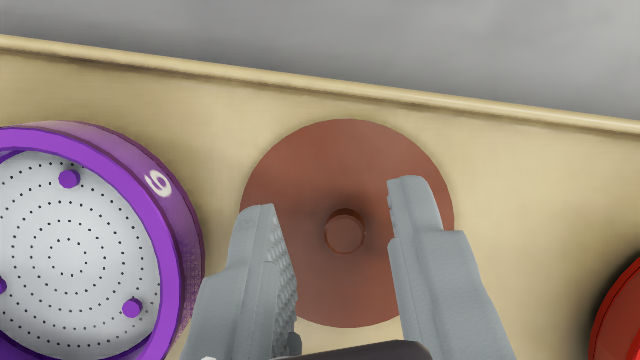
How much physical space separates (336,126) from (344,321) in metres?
0.066

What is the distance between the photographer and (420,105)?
0.175 metres

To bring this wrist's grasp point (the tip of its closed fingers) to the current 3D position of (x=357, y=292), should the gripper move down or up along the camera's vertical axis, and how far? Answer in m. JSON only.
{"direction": "down", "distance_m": 0.023}

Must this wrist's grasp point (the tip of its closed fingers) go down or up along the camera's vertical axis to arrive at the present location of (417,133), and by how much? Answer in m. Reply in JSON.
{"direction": "up", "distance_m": 0.030}

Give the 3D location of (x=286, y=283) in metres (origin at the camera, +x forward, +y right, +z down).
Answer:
(0.149, -0.009, 0.027)

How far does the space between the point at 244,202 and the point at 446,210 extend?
0.066m

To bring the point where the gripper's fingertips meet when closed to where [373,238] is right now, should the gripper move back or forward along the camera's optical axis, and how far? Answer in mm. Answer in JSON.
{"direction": "forward", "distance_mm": 28}

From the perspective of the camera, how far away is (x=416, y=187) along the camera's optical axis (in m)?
0.141

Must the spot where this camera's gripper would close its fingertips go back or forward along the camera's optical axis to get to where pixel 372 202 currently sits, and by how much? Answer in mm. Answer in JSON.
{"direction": "forward", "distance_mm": 26}

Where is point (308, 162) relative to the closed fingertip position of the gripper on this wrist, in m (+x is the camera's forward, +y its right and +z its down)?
(0.025, -0.009, -0.020)

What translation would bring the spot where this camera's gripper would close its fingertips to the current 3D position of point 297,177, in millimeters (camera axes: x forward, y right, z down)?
(26, -13, -16)

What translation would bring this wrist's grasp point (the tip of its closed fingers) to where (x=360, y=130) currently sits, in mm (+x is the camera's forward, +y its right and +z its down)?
(22, 7, -31)

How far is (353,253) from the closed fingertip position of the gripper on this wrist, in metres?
0.031

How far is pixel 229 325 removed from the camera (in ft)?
0.362

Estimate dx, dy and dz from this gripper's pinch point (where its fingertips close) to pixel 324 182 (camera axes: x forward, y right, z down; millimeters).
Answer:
(25, -4, -14)

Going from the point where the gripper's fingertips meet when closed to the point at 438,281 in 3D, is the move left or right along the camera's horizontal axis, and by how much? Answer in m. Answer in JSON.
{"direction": "right", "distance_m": 0.017}

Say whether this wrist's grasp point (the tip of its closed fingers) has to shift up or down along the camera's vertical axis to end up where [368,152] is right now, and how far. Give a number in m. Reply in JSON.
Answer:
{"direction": "up", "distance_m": 0.024}

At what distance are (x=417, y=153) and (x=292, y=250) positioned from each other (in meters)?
0.052

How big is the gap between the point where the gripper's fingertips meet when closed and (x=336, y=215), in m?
0.019

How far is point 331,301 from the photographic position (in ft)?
0.624
